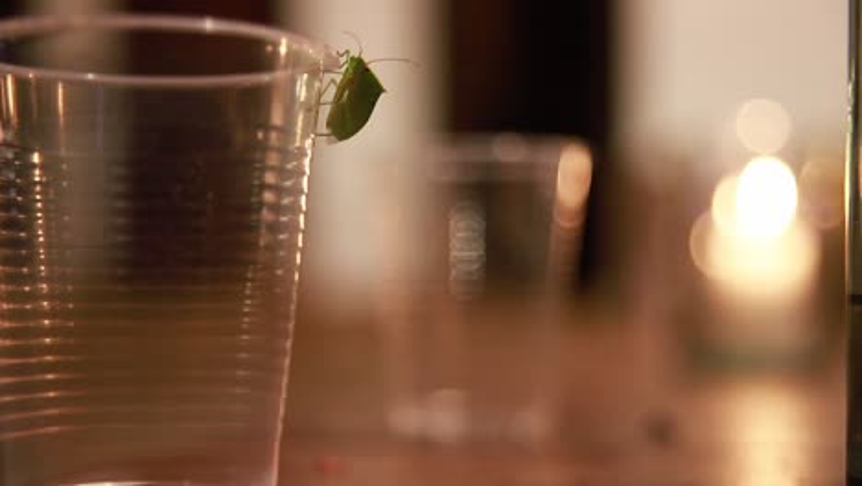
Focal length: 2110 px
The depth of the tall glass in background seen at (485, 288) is 73.8 cm.
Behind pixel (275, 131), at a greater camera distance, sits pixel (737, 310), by 35.3 cm.
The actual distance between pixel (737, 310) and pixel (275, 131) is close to 39.5 cm.
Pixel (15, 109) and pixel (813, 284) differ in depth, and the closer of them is pixel (15, 109).
